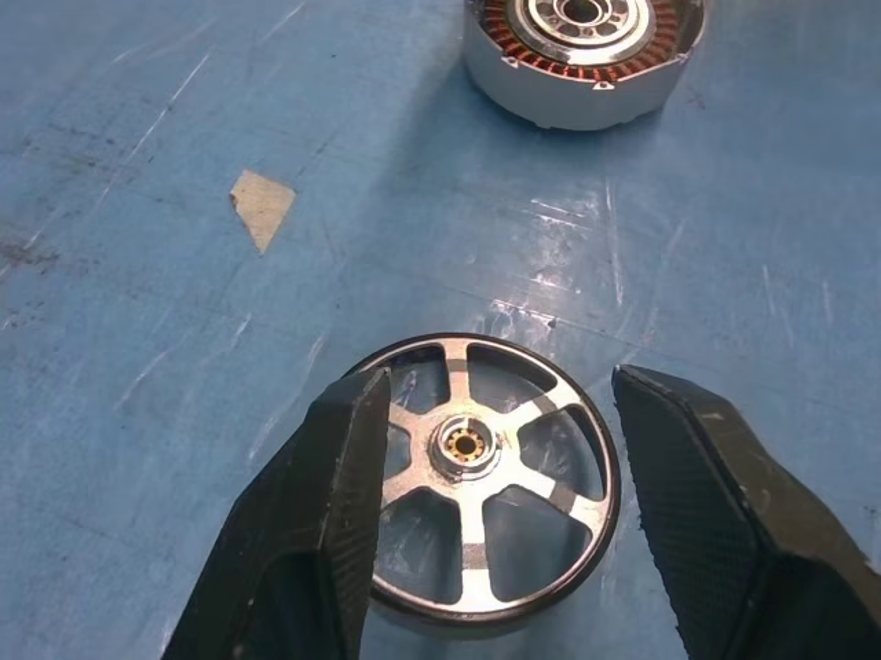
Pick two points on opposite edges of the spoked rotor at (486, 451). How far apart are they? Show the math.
Real span ≈ 7.9 cm
Edges: (474, 334), (505, 619)
Span in pixels = √((505 - 474)² + (619 - 334)²) = 287 px
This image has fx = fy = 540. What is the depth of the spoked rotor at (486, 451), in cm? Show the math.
Depth = focal length × real span / span in pixels = 540 × 7.9 / 287 = 14.9 cm
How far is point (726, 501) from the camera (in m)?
0.066
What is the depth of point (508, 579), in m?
0.148
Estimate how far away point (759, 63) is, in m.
0.236
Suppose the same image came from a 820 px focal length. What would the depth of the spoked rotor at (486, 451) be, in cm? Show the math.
Depth = focal length × real span / span in pixels = 820 × 7.9 / 287 = 22.6 cm
